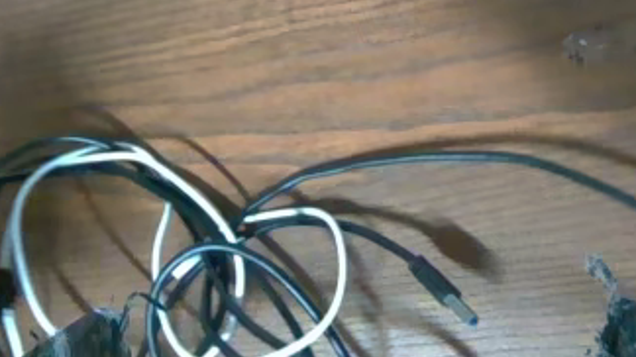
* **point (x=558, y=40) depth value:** 10.9 inches
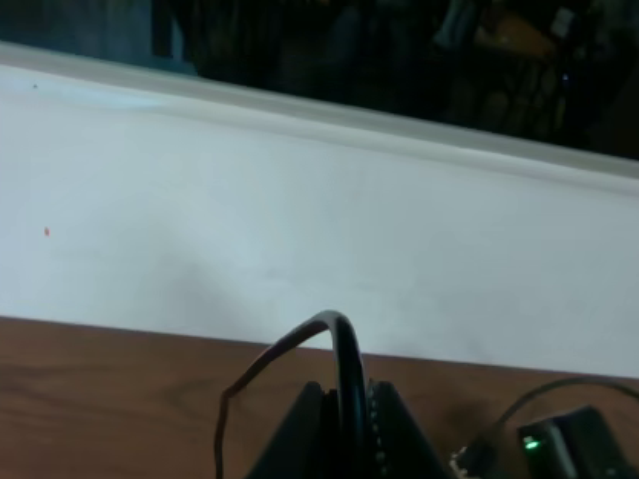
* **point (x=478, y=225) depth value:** 24.7 inches
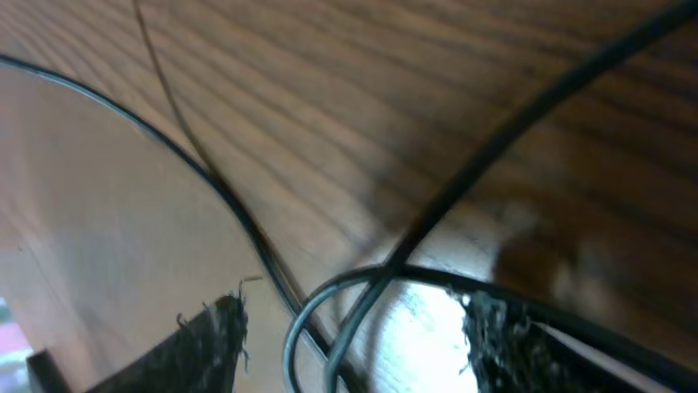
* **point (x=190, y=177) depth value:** 7.1 inches
